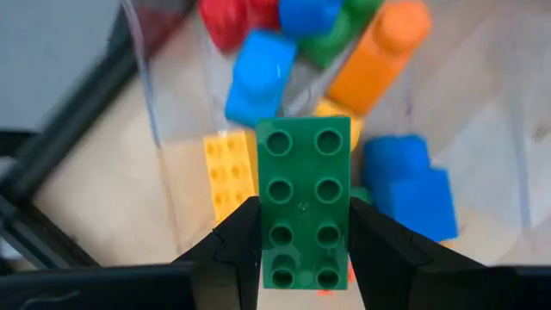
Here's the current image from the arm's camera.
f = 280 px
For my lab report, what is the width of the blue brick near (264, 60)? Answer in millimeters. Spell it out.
Thirty-one millimetres.
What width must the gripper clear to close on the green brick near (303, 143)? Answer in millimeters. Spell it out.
Thirty millimetres.
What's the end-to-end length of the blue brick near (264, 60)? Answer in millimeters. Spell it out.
Fifty-eight millimetres.
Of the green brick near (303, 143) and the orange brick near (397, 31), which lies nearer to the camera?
The green brick.
